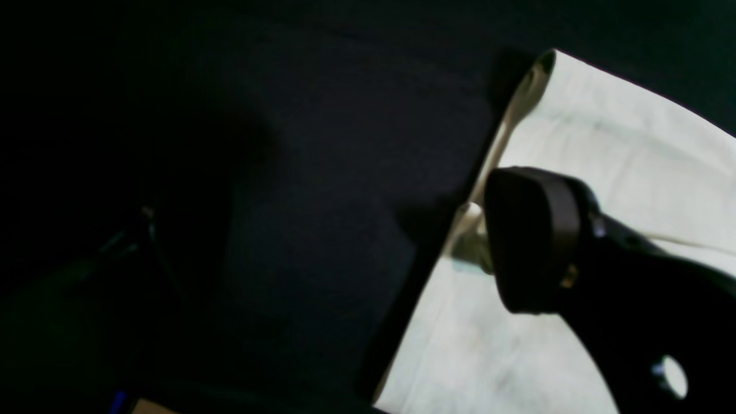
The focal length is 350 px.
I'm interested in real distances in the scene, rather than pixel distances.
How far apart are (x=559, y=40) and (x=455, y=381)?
0.215 m

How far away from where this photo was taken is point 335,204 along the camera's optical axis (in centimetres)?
20.8

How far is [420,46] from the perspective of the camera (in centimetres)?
20.7

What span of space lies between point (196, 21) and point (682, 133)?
0.988 ft

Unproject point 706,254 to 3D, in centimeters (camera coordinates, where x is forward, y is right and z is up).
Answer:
(20.7, 20.5, -2.9)

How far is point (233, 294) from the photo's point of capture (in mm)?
209

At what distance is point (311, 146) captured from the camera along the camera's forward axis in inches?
8.18

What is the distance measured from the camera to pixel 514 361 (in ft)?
0.683

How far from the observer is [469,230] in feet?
0.672

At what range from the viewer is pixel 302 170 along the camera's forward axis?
0.683 feet

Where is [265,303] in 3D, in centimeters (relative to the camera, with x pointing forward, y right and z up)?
(20.9, -6.2, -5.9)

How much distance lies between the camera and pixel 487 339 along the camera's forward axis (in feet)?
0.682

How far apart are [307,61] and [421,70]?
6.9 centimetres

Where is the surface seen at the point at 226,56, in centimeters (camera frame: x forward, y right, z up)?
(20.8, -8.6, 9.2)

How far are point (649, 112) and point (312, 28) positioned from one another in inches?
8.16

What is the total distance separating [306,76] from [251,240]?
10.5cm

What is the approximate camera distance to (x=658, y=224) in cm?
20.7

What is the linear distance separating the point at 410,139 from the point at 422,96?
0.088 feet
